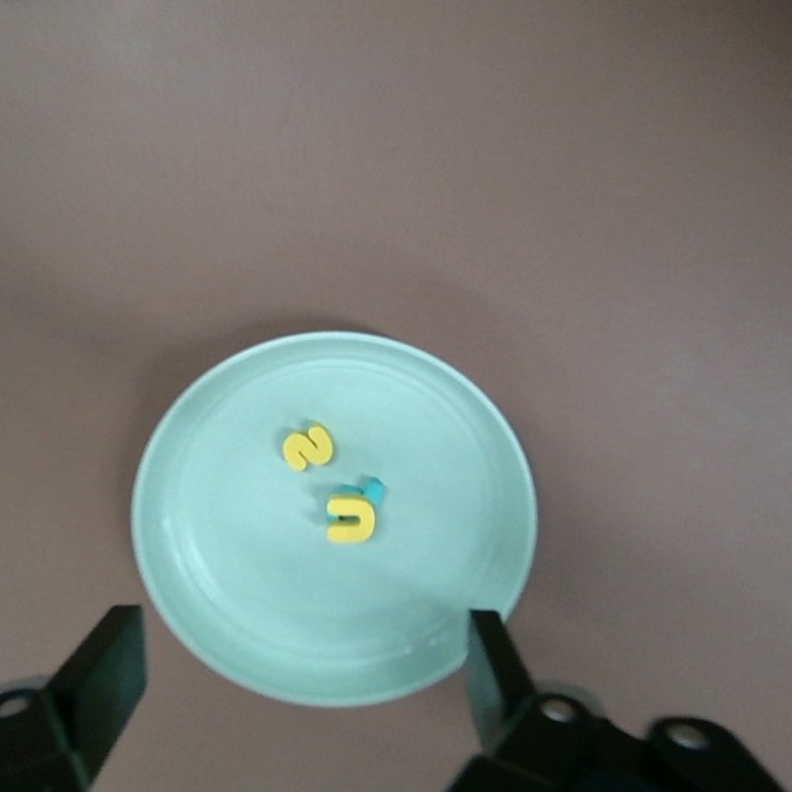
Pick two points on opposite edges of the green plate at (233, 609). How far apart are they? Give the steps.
True span ≈ 20.0 cm
Edge pixels: (196, 654), (469, 381)
Span in pixels = √((469 − 196)² + (654 − 381)²) = 386 px
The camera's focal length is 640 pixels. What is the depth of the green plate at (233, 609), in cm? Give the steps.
Distance from the camera = focal length × true span / span in pixels = 640 × 20.0 / 386 = 33.2 cm
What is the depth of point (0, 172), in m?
0.306
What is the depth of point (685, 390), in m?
0.328
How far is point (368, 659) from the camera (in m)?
0.349
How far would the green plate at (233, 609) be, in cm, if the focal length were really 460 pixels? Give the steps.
Distance from the camera = focal length × true span / span in pixels = 460 × 20.0 / 386 = 23.8 cm
